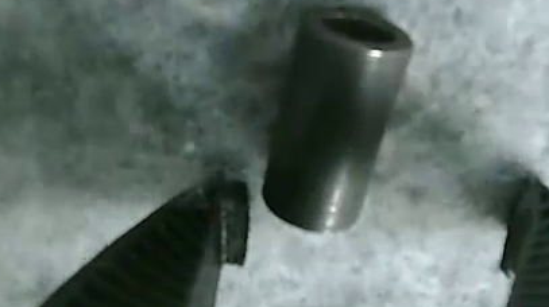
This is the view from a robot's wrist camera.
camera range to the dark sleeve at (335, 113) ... 10.4 cm
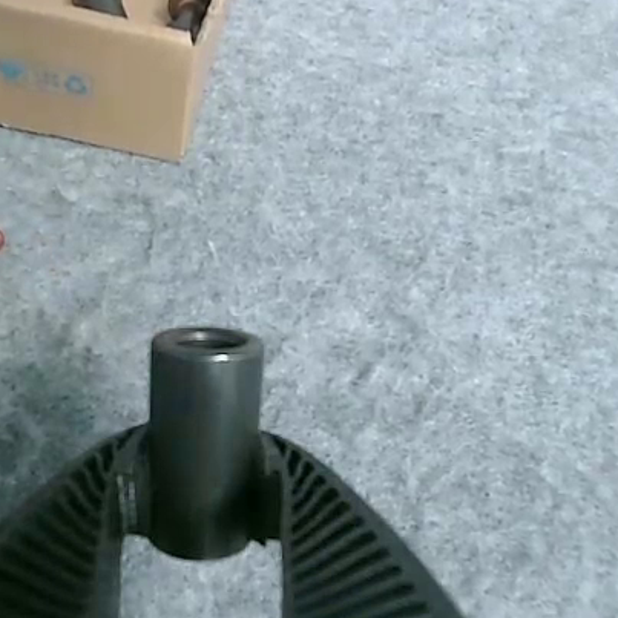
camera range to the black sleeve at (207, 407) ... 11.0 cm
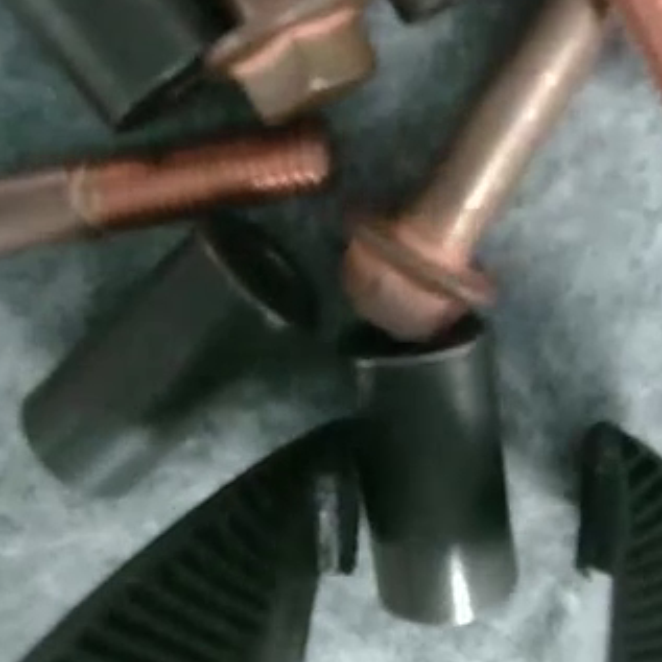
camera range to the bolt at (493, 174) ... 9.7 cm
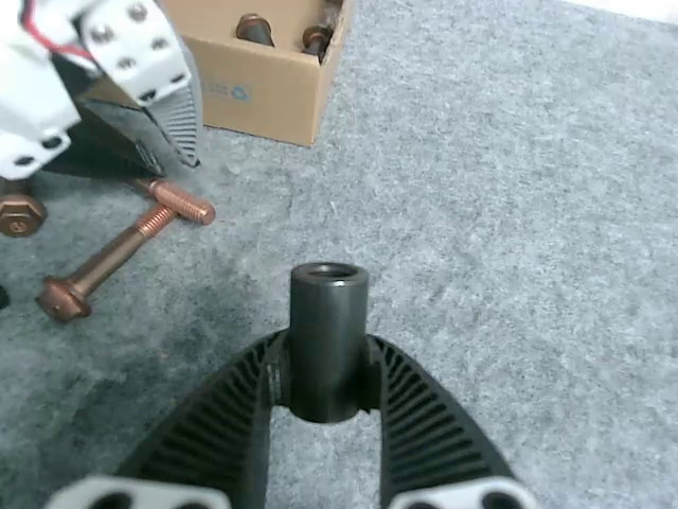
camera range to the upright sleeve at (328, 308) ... 11.0 cm
